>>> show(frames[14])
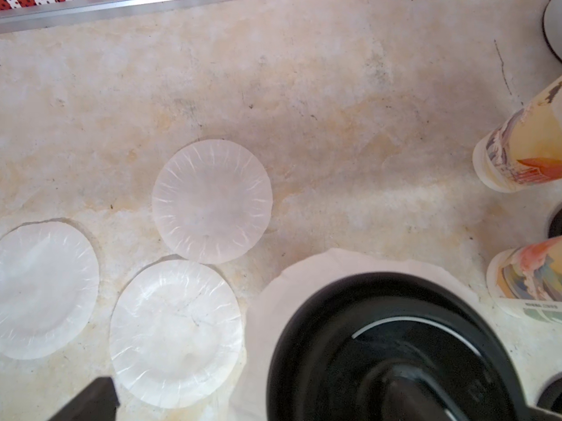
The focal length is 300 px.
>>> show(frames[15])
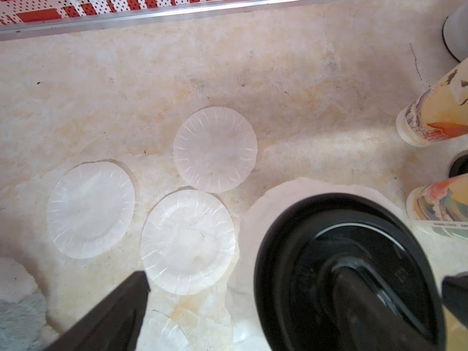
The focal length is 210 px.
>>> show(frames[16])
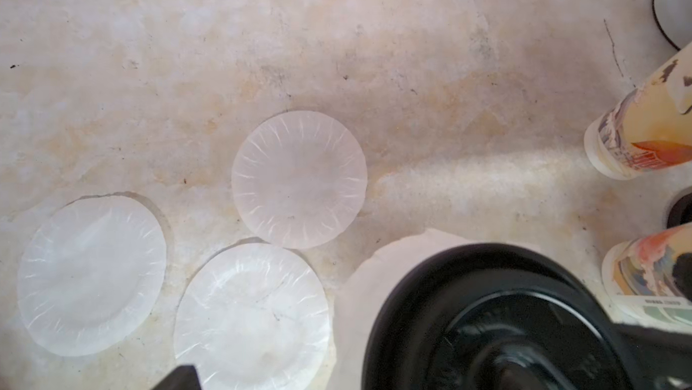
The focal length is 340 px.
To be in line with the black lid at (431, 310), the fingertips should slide 2.5 cm to the right.
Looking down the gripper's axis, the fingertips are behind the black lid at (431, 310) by 1.2 cm.
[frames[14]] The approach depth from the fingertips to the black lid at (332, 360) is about 0.6 cm.
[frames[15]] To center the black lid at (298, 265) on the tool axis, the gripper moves 2.7 cm to the right and 0.5 cm up.
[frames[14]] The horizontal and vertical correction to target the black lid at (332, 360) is 2.8 cm to the right and 0.6 cm up.
